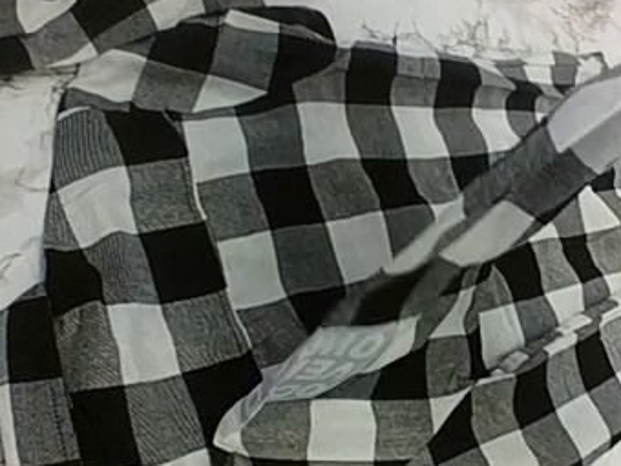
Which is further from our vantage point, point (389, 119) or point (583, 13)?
point (583, 13)

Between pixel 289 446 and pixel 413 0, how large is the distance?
1.251 feet

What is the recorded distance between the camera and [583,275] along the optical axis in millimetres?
449

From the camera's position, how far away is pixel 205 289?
32.9 centimetres

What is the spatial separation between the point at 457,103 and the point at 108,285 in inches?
11.68

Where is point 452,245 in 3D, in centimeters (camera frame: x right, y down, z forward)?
(4.3, 0.4, 18.5)

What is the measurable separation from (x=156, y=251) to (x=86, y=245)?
39 mm

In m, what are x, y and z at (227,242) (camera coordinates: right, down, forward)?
(-0.046, 0.005, 0.343)

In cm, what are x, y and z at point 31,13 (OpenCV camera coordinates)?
(-16.9, -12.9, 32.9)

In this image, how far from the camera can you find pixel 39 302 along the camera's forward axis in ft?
0.888

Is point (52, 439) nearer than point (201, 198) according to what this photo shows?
Yes

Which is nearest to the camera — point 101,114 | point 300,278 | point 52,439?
point 52,439

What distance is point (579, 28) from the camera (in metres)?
0.617

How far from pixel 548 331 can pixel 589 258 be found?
0.098 meters

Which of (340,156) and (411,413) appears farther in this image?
(340,156)

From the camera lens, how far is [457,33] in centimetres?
50.9

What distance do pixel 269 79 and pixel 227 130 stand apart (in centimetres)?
4.5

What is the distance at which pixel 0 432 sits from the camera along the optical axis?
0.262 metres

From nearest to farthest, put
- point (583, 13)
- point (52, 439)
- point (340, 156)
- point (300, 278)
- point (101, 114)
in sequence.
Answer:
point (52, 439) → point (101, 114) → point (300, 278) → point (340, 156) → point (583, 13)

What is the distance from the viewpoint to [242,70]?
373 mm

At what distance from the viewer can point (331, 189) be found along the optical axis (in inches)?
15.25

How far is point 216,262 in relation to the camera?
0.337 m

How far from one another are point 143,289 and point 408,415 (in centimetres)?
15.9
